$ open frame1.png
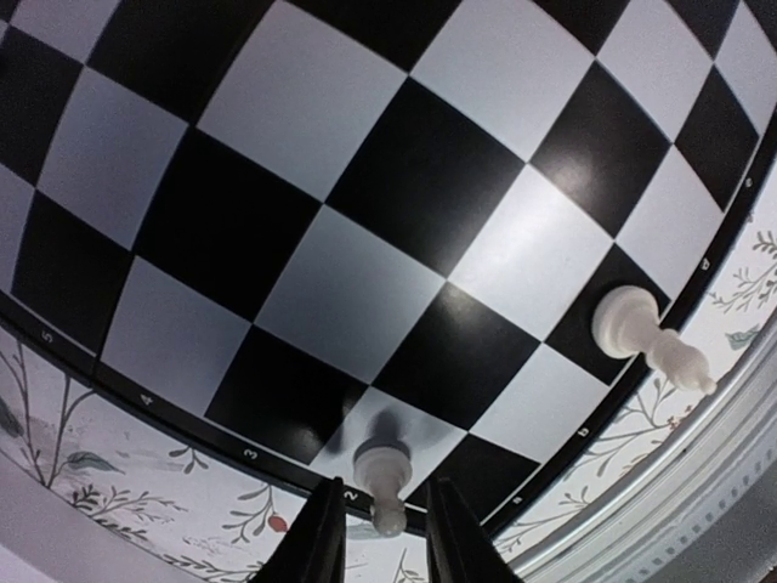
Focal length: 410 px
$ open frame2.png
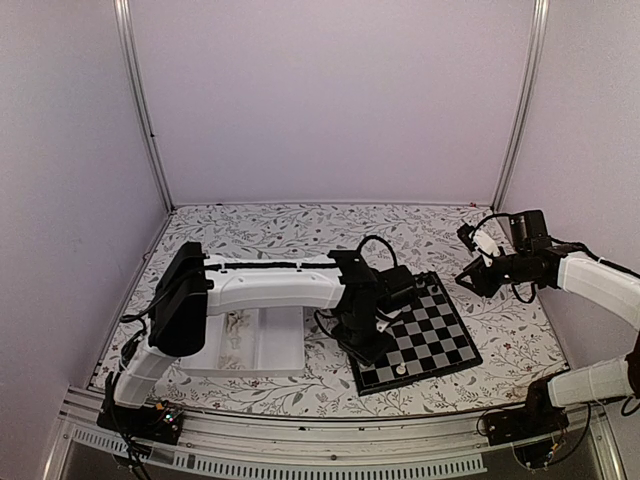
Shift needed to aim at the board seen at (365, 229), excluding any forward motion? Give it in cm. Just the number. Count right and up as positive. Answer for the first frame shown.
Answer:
[-0.4, 6.1]
